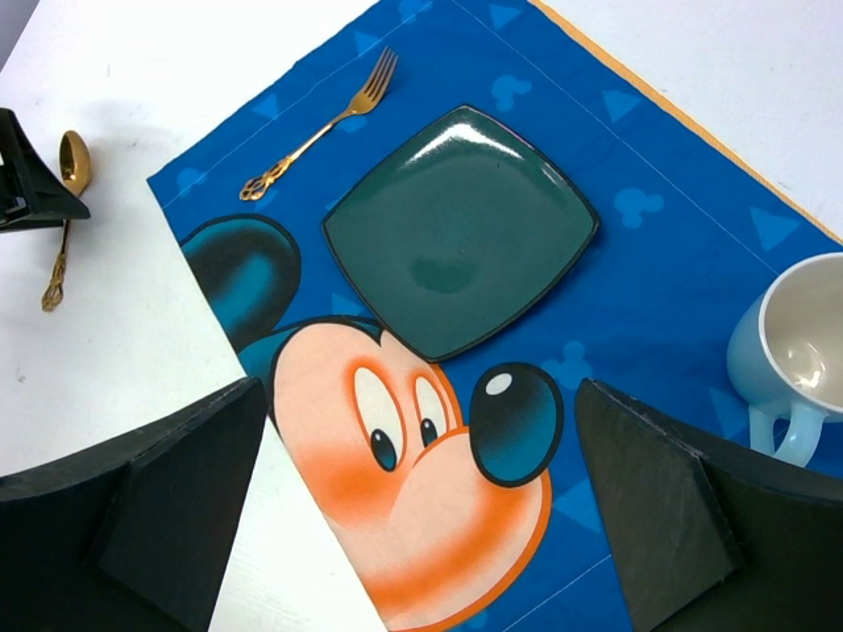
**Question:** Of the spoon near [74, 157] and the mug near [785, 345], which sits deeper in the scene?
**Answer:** the spoon

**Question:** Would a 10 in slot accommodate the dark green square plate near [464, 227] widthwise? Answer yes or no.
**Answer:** yes

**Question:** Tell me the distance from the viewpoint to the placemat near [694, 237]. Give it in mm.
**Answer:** 379 mm

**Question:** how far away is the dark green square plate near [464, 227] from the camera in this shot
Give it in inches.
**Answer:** 16.5 in

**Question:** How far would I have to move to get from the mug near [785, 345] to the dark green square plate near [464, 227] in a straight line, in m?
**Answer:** 0.239 m

